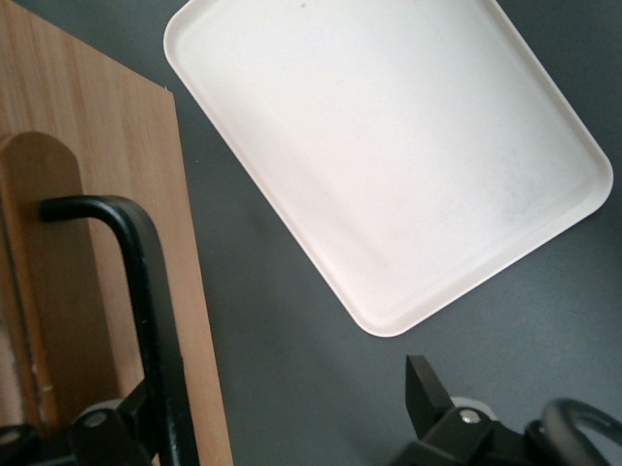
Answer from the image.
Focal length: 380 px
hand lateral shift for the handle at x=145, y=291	4.1 cm to the left
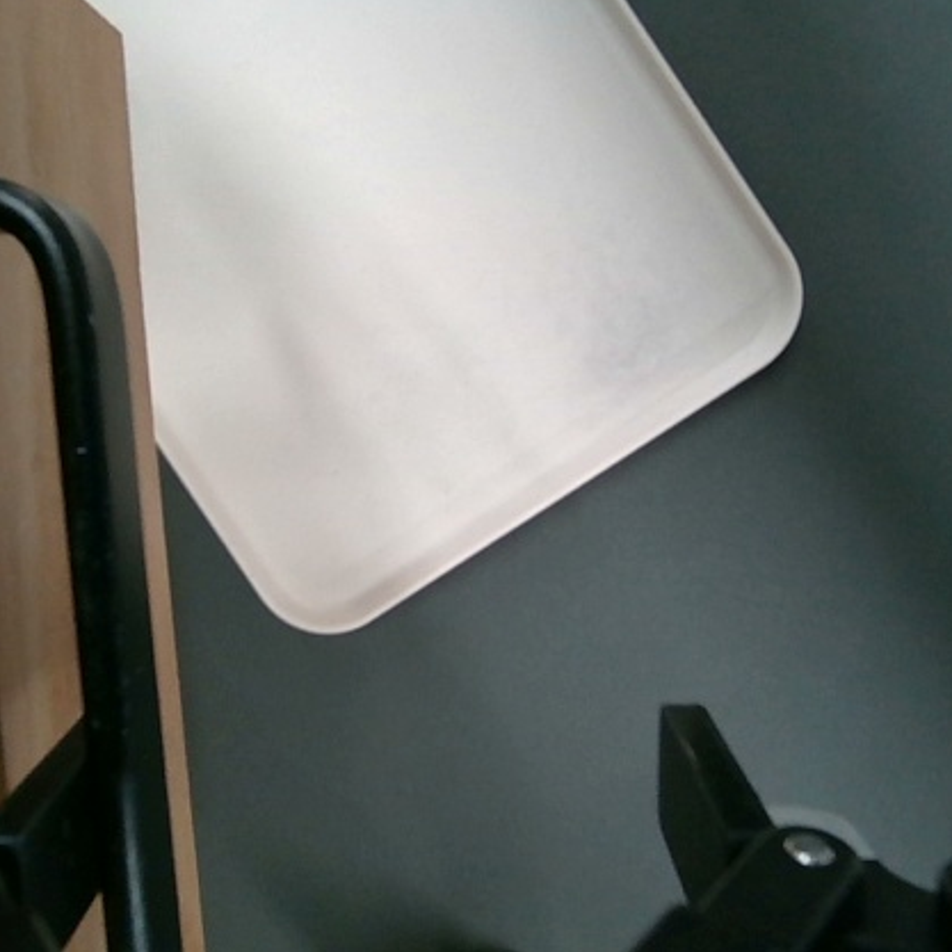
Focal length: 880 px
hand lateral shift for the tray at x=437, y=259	0.4 cm to the right
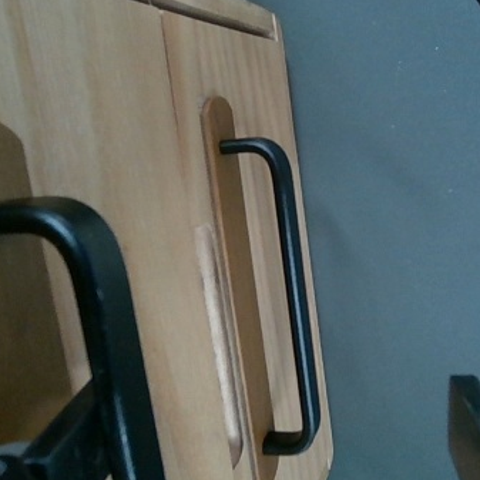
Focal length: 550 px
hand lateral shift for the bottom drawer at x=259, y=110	2.5 cm to the left
